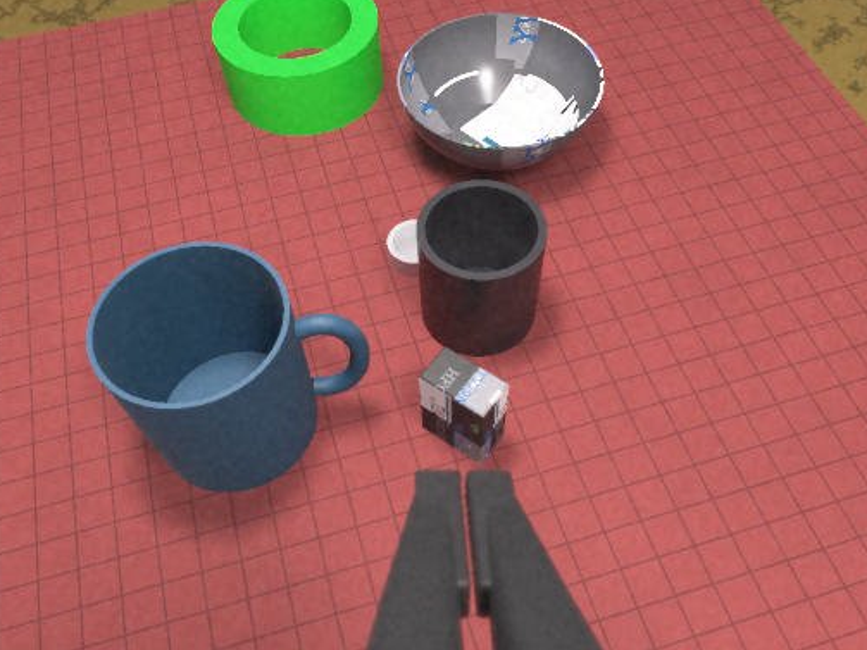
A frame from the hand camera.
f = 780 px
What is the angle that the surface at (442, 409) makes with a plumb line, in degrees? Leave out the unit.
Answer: 0
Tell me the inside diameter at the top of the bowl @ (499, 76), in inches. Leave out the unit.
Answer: 4.8
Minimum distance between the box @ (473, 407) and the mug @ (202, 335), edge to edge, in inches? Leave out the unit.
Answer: 1.1
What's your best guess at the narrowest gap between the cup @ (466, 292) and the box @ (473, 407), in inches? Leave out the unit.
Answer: 1.2
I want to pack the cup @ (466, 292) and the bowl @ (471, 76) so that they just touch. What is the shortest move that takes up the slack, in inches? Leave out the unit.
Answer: 1.7
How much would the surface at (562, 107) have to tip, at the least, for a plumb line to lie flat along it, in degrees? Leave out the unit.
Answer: 45
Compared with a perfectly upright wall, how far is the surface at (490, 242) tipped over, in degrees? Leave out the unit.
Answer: 0
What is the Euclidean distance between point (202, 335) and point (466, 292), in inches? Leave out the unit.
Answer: 5.7
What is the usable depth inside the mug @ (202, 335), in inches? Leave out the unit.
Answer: 3.5
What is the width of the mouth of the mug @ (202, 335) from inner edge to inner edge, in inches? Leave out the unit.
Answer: 3.3
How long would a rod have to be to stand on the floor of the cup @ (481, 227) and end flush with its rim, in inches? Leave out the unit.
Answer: 2.6
